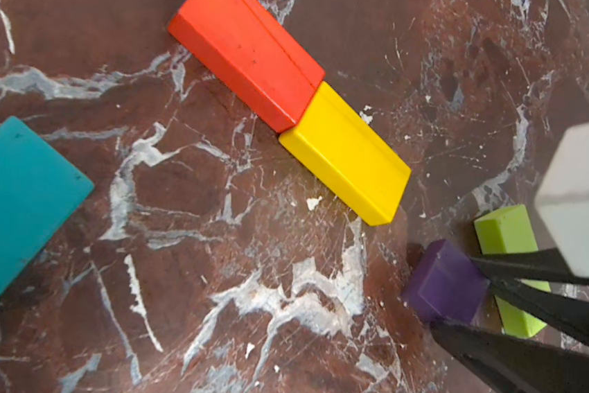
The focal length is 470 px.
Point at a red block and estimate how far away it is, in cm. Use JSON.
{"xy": [226, 28], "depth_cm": 17.6}
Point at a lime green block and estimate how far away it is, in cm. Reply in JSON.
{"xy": [503, 227], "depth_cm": 24.6}
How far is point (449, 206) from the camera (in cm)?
24.9
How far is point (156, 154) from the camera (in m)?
0.167
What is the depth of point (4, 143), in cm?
13.0
